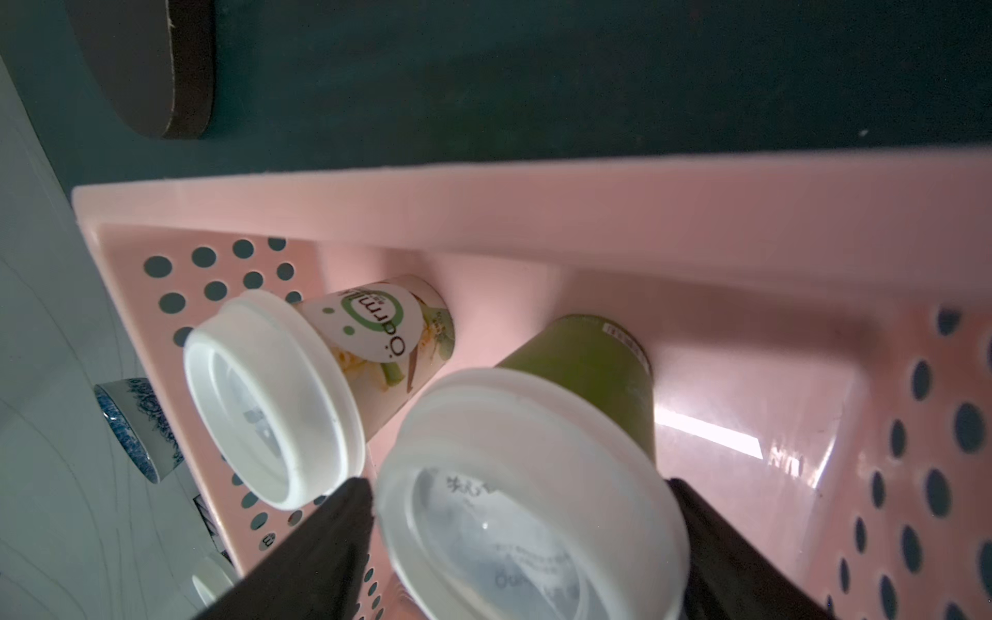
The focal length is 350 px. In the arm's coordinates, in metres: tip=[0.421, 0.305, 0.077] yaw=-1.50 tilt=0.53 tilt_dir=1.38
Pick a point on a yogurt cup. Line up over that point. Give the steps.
Yogurt cup: pixel (305, 373)
Going straight down, the gripper lands at: (508, 501)
Offset right in the picture ~ -0.056 m
Offset up in the picture ~ 0.029 m
Picture right, in the arm's axes = (cos(yaw), sin(yaw)) = (cos(-1.50), sin(-1.50)) = (0.071, -0.997)
Picture up, in the arm's axes = (-sin(yaw), cos(yaw)) = (0.997, 0.071)
Move = offset right * picture right + offset up * picture up = -0.056 * (0.071, -0.997) + 0.029 * (0.997, 0.071) = (0.025, 0.058) m
Target = tip + move = (0.421, 0.305) + (0.025, 0.058) = (0.446, 0.363) m
Distance to move = sqrt(0.025**2 + 0.058**2) = 0.063 m
Lined up before the move (within 0.02 m)? 0.063 >= 0.02, so no
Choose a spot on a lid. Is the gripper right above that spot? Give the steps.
Lid: pixel (270, 390)
Going straight down, the gripper lands at: (508, 501)
Offset right in the picture ~ -0.061 m
Offset up in the picture ~ 0.026 m
Picture right, in the arm's axes = (cos(yaw), sin(yaw)) = (cos(-1.50), sin(-1.50)) = (0.071, -0.997)
Picture up, in the arm's axes = (-sin(yaw), cos(yaw)) = (0.997, 0.071)
Move = offset right * picture right + offset up * picture up = -0.061 * (0.071, -0.997) + 0.026 * (0.997, 0.071) = (0.022, 0.063) m
Target = tip + move = (0.421, 0.305) + (0.022, 0.063) = (0.443, 0.368) m
Distance to move = sqrt(0.022**2 + 0.063**2) = 0.067 m
Lined up (within 0.02 m)? 0.067 >= 0.02, so no
